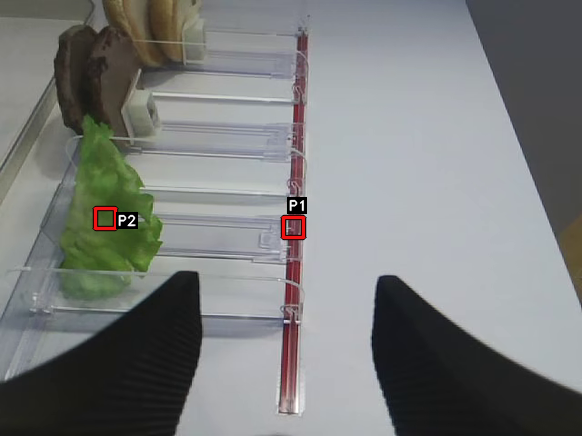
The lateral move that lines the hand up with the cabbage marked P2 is 11.4 cm to the left.
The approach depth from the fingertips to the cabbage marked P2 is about 14.6 cm.
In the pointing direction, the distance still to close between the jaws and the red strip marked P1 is 21.0 cm.
